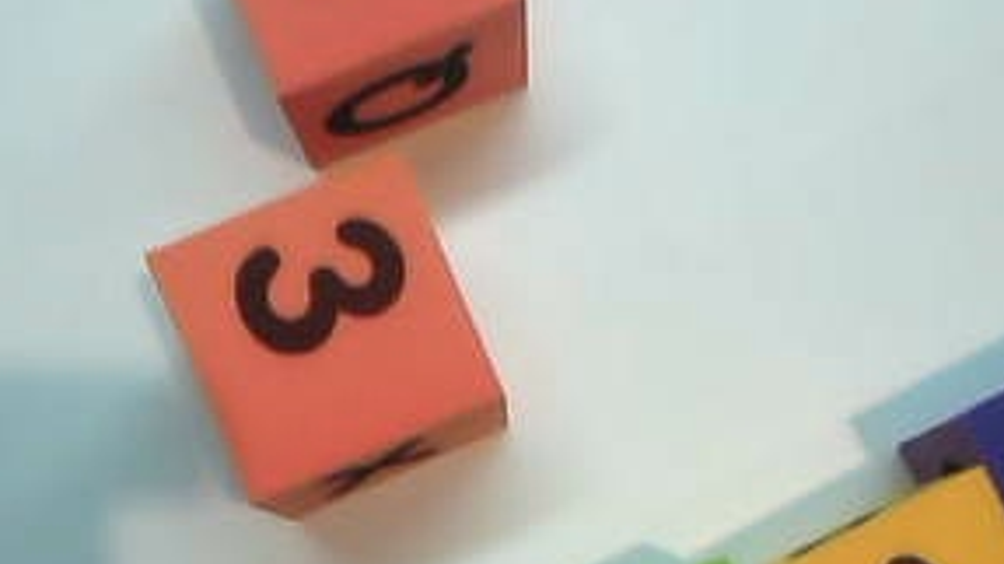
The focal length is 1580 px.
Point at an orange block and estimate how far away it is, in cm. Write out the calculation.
Pixel: (323, 320)
Edges: (209, 389), (456, 282)
Size in pixels = √((456 − 209)² + (389 − 282)²) = 269 px
Actual size ≈ 4.9 cm
Distance from the camera = focal length × actual size ÷ size in pixels = 1580 × 4.9 ÷ 269 = 28.8 cm
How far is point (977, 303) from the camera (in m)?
0.343
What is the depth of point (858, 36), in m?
0.347
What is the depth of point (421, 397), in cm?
28.8
